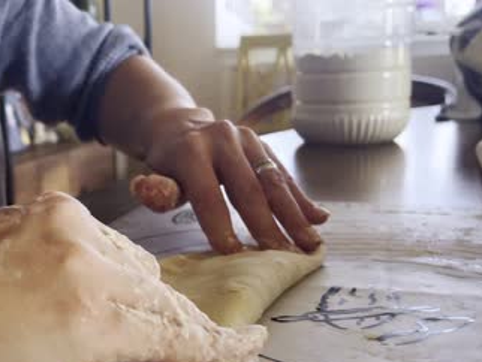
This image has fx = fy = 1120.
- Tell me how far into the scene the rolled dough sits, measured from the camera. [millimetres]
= 703
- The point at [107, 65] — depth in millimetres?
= 1026
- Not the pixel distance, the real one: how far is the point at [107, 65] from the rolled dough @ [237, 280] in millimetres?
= 382
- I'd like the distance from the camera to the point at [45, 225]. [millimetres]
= 544
